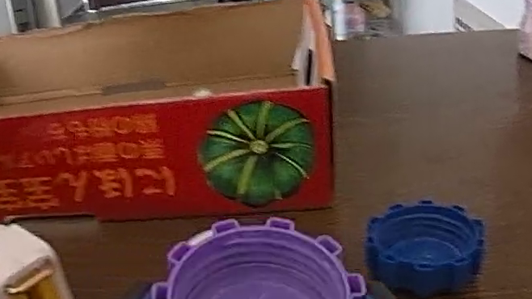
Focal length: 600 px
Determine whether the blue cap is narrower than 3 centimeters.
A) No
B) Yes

A)

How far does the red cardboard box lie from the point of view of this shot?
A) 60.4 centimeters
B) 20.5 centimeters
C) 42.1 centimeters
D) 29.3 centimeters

D)

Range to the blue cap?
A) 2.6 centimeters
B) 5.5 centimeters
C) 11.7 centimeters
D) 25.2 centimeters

D)

